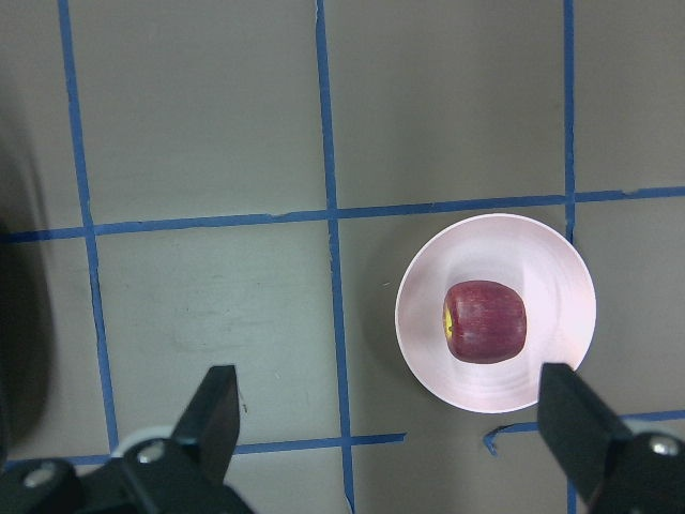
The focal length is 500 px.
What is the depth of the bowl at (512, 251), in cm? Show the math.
True size ≈ 19.5 cm
Edge pixels: (415, 376), (572, 247)
Size in pixels = sqrt((572 - 415)^2 + (376 - 247)^2) = 203 px
Depth = focal length * true size / size in pixels = 500 * 19.5 / 203 = 48.0 cm
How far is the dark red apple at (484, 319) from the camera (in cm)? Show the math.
True size ≈ 7.3 cm
Edge pixels: (484, 281), (484, 363)
Size in pixels = 363 - 281 = 82 px
Depth = focal length * true size / size in pixels = 500 * 7.3 / 82 = 44.5 cm
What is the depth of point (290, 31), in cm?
47.3
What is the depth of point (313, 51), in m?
0.476
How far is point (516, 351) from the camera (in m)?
0.442
